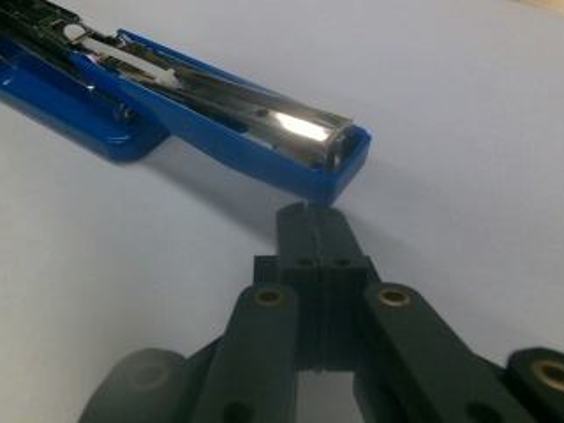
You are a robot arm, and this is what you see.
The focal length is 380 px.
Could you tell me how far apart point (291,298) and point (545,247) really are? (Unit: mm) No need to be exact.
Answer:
Roughly 107 mm.
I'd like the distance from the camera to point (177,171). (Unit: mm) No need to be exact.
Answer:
Roughly 149 mm.
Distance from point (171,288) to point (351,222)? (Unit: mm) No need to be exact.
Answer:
Roughly 65 mm.
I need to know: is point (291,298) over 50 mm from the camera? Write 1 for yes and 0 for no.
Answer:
1
